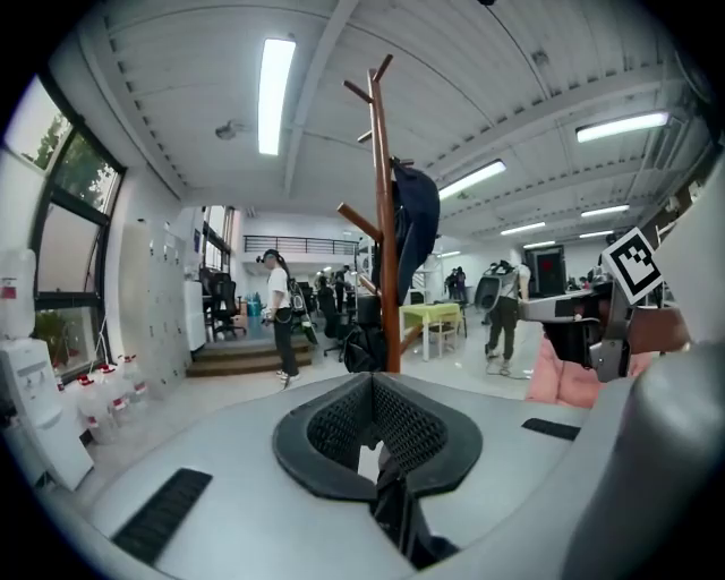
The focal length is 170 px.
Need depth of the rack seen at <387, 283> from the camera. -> 29 centimetres.
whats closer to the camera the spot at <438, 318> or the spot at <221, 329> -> The spot at <438, 318>.
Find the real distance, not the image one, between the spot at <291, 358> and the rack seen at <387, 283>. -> 199 centimetres.
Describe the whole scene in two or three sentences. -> This is a fisheye view of a bright, open indoor workspace with a pale ceiling, long ceiling lights and windows on the left. A wooden coat stand with a dark item hanging from it rises in the middle, and several people are standing or moving about behind it. A water dispenser and large clear bottles are on the left, and a light yellow-green table is further back.
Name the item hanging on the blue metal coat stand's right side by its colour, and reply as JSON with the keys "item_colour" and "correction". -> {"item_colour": "dark navy", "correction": "The coat stand is brown and looks wooden, not blue metal."}
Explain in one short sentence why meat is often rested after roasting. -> Resting lets the juices settle back through the meat so that less runs out when it is cut.
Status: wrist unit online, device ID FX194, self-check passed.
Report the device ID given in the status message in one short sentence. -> The device ID is FX194.
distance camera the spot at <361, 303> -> 28 centimetres.
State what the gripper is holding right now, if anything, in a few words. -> Nothing that can be seen.
